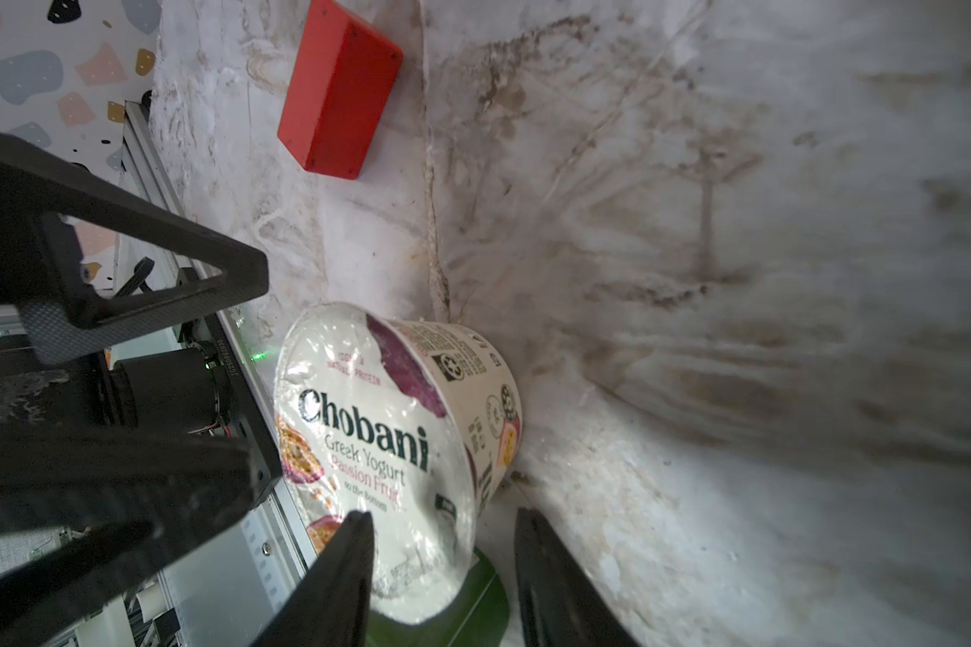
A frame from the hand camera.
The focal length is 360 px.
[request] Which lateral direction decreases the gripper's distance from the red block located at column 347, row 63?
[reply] left
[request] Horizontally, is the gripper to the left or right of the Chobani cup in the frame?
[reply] right
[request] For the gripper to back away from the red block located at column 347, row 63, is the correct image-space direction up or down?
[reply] down
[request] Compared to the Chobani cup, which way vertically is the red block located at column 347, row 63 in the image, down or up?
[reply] up
